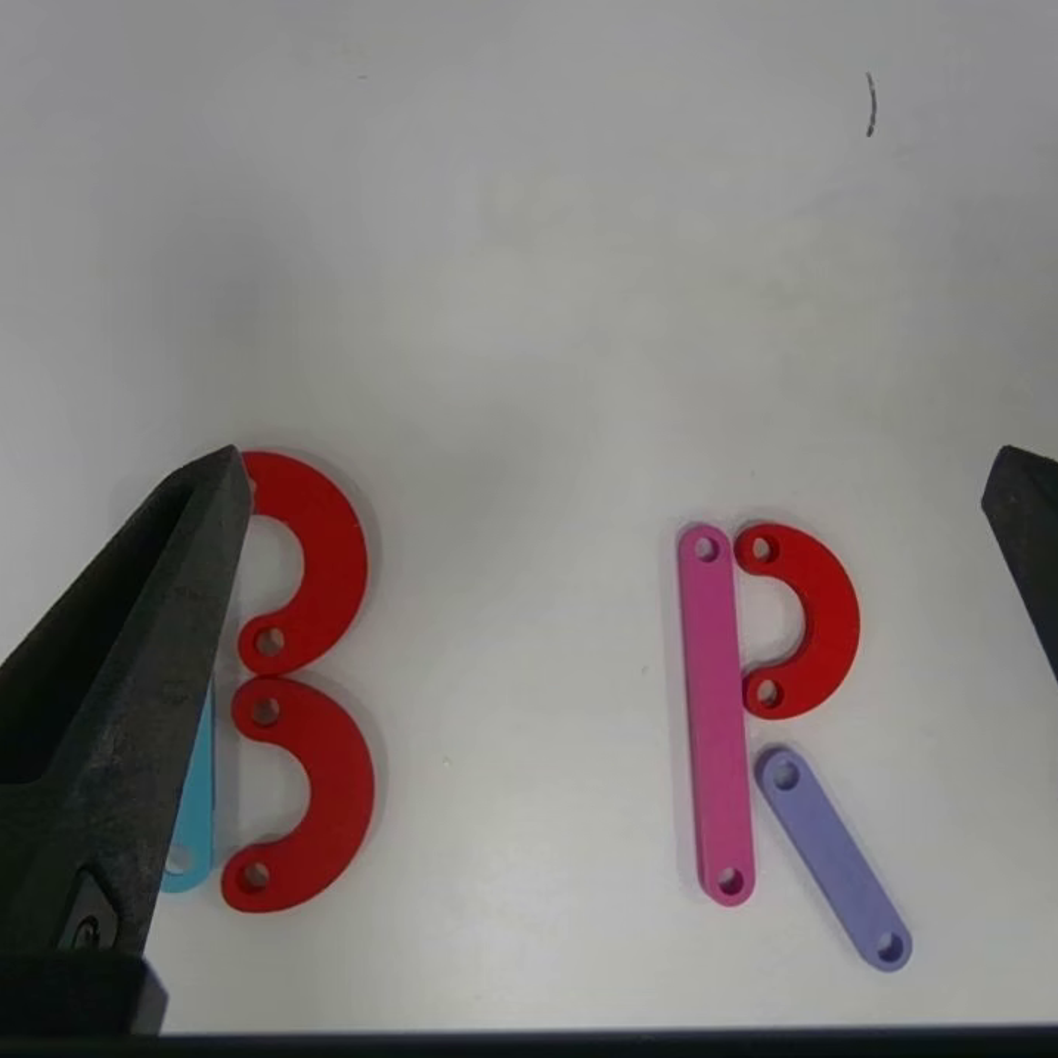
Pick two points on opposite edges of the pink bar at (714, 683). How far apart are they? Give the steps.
Physical size ≈ 13.2 cm
Opposite edges: (704, 524), (728, 905)
Size in the image = sqrt((728 - 704)^2 + (905 - 524)^2) = 382 px
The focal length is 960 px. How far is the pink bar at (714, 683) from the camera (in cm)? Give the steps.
Distance = focal length * physical size / size in the image = 960 * 13.2 / 382 = 33.2 cm
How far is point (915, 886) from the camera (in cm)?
34.2
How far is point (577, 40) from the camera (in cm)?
35.8
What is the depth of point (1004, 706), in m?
0.36
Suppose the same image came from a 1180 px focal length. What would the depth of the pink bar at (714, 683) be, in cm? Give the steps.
Distance = focal length * physical size / size in the image = 1180 * 13.2 / 382 = 40.8 cm
